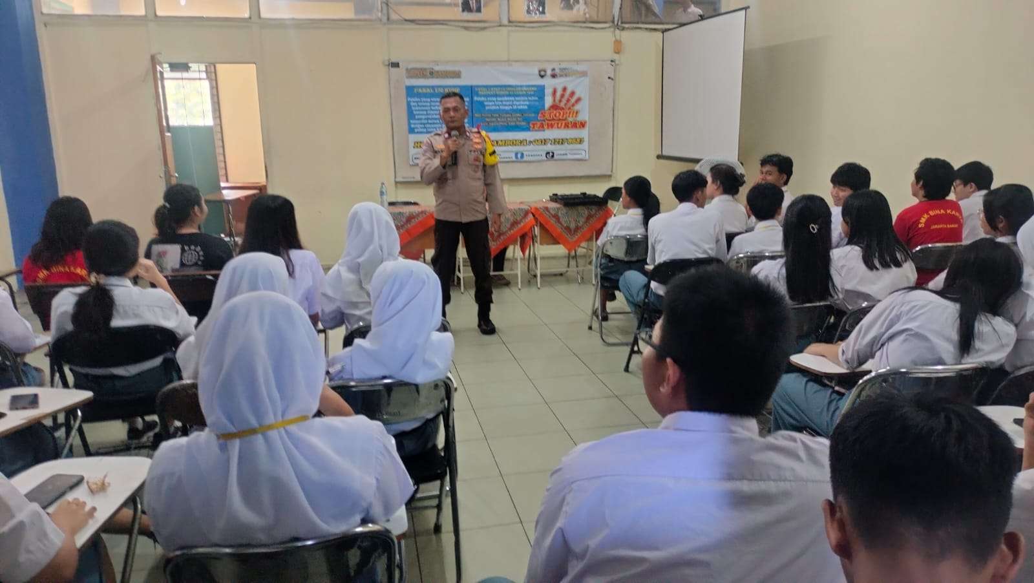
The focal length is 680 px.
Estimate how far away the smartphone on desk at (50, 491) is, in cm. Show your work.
Endpoints: (40, 507), (82, 475)
True span ≈ 11.6 cm
Span in pixels = √((82 − 40)² + (507 − 475)²) = 53 px
Depth = focal length × true span ÷ span in pixels = 680 × 11.6 ÷ 53 = 148.8 cm
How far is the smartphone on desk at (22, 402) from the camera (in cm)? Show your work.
Endpoints: (9, 403), (38, 401)
True span ≈ 8.6 cm
Span in pixels = √((38 − 9)² + (403 − 401)²) = 29 px
Depth = focal length × true span ÷ span in pixels = 680 × 8.6 ÷ 29 = 201.7 cm
